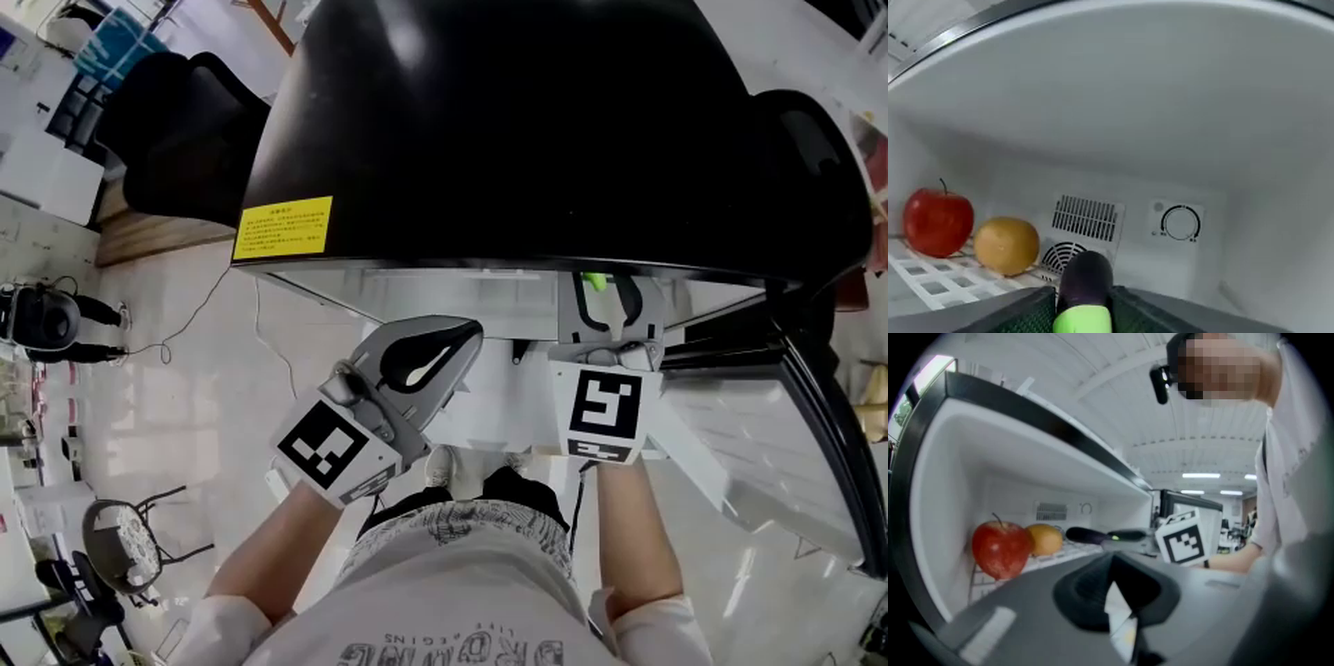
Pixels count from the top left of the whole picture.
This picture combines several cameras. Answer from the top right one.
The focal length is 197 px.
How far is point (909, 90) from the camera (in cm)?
12.5
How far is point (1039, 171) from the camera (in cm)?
29.3
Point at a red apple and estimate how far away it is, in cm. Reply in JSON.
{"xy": [937, 223], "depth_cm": 16.7}
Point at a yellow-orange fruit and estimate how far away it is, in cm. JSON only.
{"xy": [1006, 243], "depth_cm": 16.9}
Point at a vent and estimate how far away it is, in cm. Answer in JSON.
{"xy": [1086, 215], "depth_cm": 25.5}
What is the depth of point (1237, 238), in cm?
15.5
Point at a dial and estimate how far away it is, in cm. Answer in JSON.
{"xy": [1181, 223], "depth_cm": 21.0}
